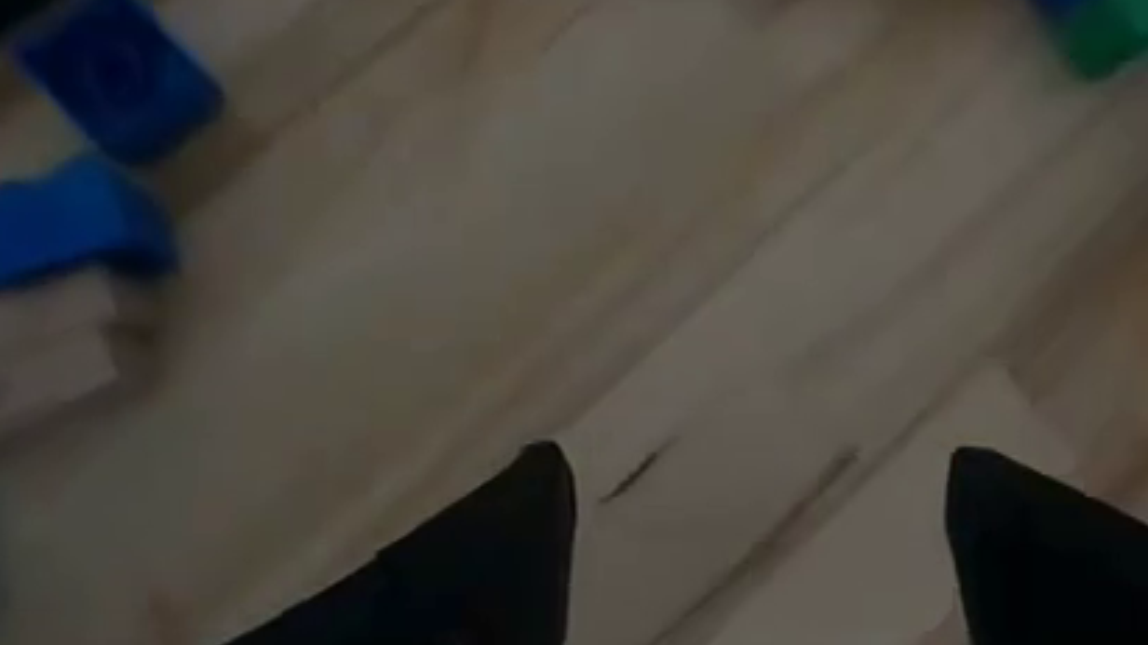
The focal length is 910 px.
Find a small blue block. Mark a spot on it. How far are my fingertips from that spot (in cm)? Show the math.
Where the fingertips would meet: at (774, 495), depth ≈ 11.0 cm
Small blue block: at (74, 219), depth ≈ 20.8 cm
Ahead = object depth − fingertip depth = 20.8 − 11.0 = 9.8 cm
Right of the fingertips ≈ -15.3 cm
Down from the fingertips ≈ -4.7 cm
Straight-line distance = √(ahead² + right² + down²) = √(9.8² + (-15.3)² + (-4.7)²) = 18.8 cm
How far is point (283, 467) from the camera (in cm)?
23.8
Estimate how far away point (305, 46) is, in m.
0.252
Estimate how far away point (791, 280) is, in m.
0.265
